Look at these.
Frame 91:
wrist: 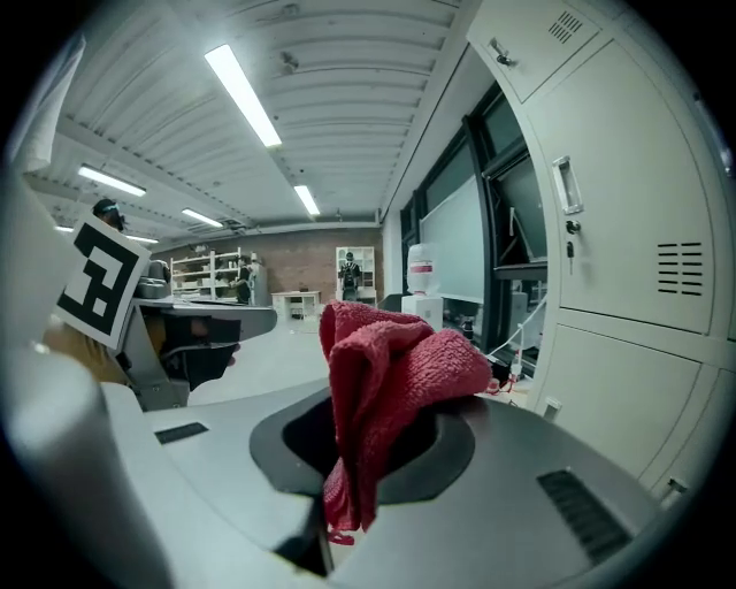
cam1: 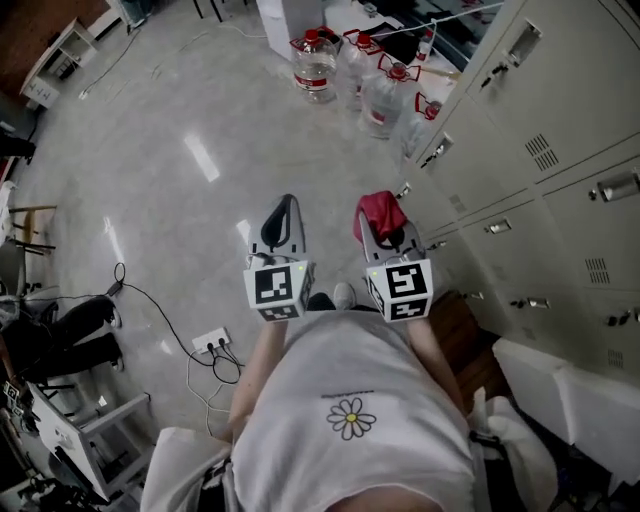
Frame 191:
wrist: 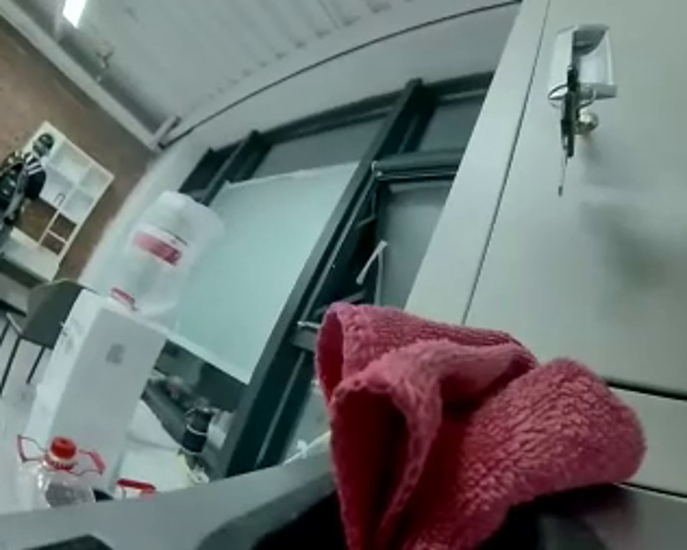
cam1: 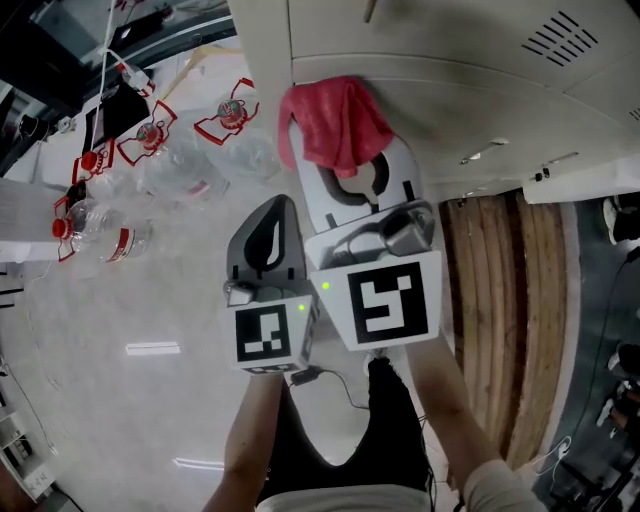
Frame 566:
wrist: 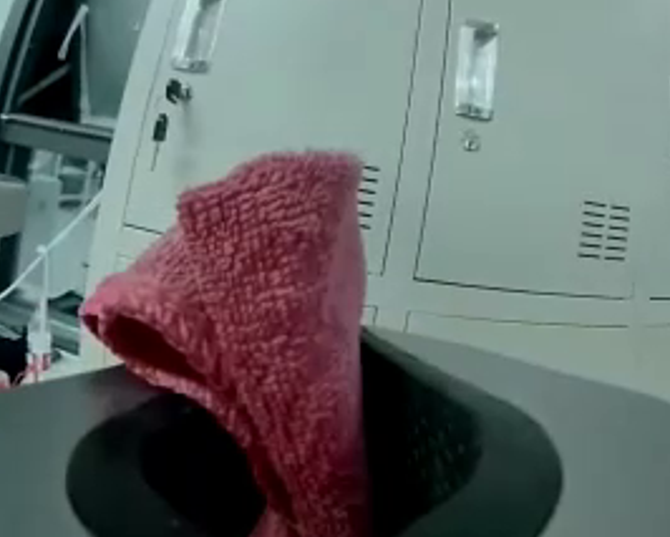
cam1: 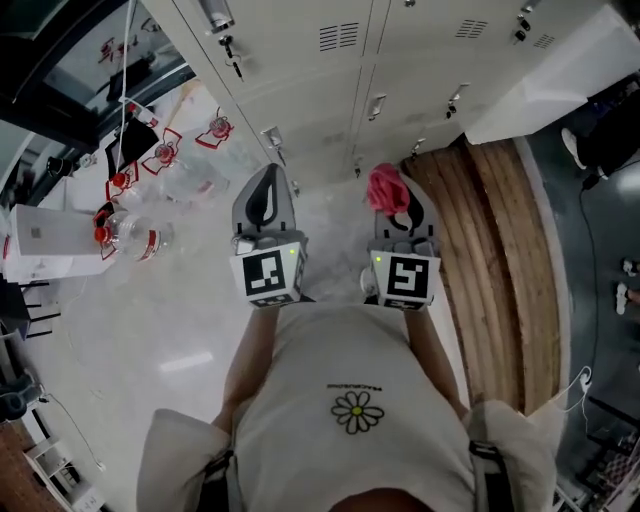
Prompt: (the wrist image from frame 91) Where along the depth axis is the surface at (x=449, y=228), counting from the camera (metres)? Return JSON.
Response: {"estimate_m": 1.94}

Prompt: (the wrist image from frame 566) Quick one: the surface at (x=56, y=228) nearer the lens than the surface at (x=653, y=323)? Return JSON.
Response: {"estimate": false}

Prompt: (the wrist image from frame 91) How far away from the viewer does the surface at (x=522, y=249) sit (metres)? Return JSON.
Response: {"estimate_m": 1.12}

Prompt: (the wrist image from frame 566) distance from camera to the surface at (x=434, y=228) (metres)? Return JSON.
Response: {"estimate_m": 0.37}

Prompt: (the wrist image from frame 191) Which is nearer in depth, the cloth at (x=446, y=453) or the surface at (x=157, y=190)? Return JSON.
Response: {"estimate": "cloth at (x=446, y=453)"}

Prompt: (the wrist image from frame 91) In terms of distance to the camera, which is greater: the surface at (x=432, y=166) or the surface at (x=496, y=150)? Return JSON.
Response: {"estimate": "surface at (x=432, y=166)"}

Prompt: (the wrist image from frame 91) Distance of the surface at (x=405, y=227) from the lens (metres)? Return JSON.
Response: {"estimate_m": 3.60}

